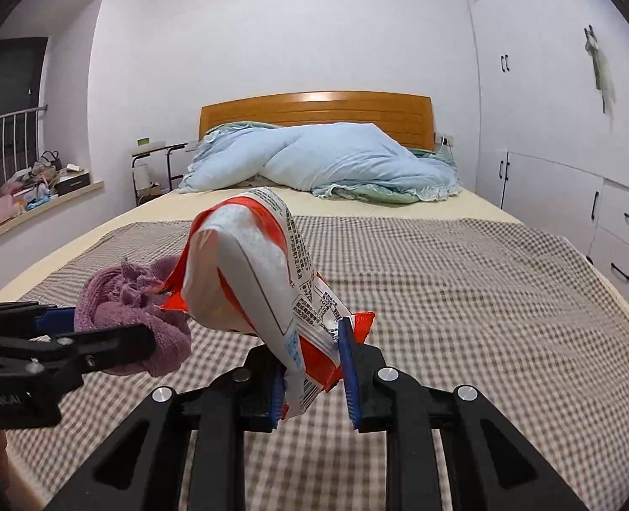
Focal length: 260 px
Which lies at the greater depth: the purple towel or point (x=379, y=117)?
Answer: Point (x=379, y=117).
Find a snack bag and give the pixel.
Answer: (x=253, y=283)
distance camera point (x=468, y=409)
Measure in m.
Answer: 0.057 m.
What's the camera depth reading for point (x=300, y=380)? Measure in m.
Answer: 0.089 m.
